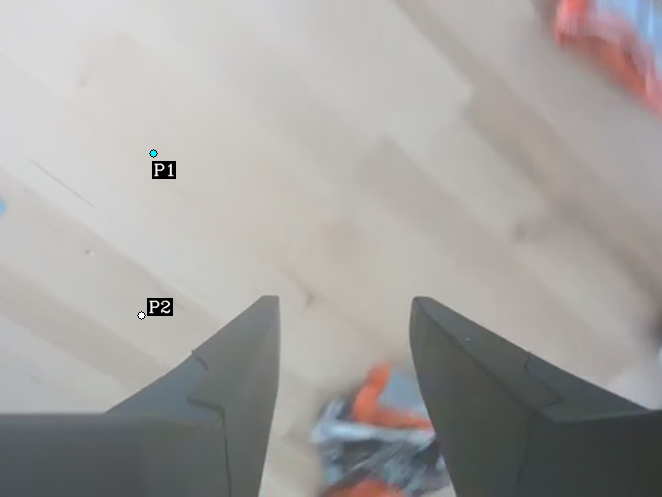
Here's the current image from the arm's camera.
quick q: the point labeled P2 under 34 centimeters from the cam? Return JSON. {"value": true}
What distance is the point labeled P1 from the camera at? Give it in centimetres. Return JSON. {"value_cm": 21.4}
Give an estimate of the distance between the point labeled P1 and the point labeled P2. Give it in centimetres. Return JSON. {"value_cm": 8.9}
